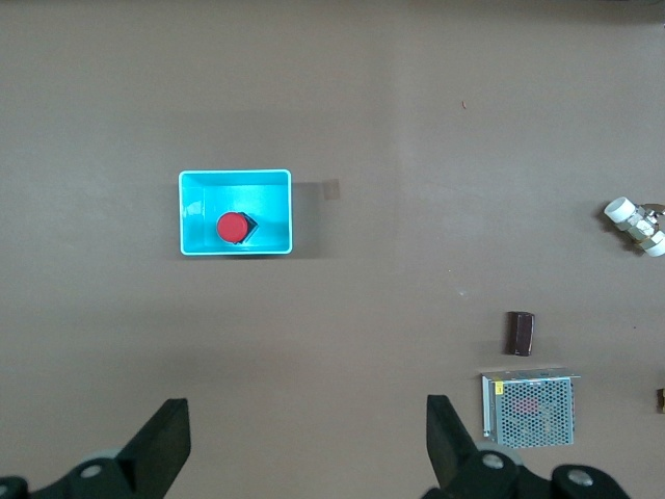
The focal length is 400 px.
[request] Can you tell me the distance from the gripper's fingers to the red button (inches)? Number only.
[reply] 14.9
